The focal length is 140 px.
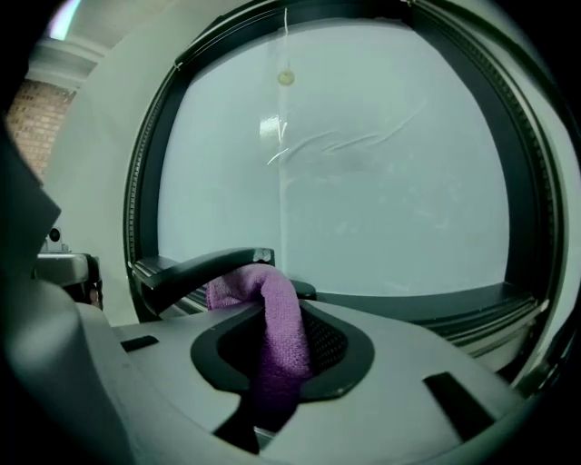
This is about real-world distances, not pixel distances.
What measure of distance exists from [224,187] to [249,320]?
0.691ft

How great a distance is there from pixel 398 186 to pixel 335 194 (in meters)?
0.078

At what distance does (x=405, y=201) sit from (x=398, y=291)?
11.2cm

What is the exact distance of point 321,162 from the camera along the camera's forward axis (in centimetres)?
16.3

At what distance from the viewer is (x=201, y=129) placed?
0.781 feet

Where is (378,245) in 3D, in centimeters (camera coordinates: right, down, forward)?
(10.3, 1.7, 14.6)

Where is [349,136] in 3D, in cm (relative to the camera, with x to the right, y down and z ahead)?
(7.5, -12.3, 14.9)

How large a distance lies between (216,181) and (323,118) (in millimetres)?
203

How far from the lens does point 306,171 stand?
0.558ft

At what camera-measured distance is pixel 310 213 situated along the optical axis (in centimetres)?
17.1

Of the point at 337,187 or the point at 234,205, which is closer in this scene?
the point at 337,187

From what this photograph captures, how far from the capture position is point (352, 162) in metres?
0.151

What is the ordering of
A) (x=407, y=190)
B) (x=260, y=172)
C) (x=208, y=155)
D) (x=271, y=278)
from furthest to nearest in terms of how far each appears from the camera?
(x=208, y=155) → (x=260, y=172) → (x=407, y=190) → (x=271, y=278)

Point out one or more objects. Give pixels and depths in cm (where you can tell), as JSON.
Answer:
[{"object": "cloth", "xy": [277, 329], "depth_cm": 8.1}, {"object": "dark lever", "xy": [205, 268]}, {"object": "bottom rail", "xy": [427, 303]}]

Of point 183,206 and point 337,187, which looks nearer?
point 337,187

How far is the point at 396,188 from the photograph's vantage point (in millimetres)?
136

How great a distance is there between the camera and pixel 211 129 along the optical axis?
0.228 meters

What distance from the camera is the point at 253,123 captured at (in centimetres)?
19.3
